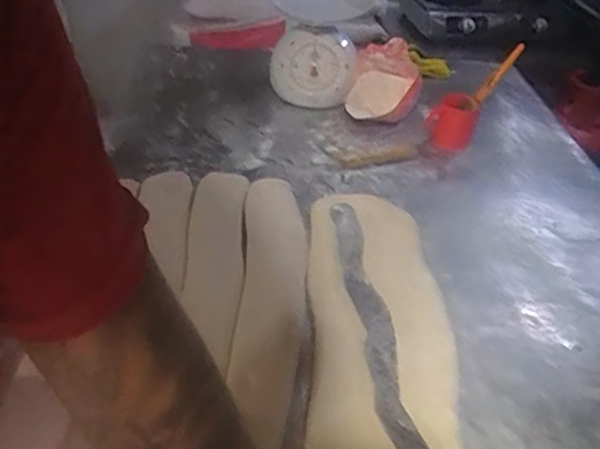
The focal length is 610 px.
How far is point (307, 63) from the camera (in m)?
1.184
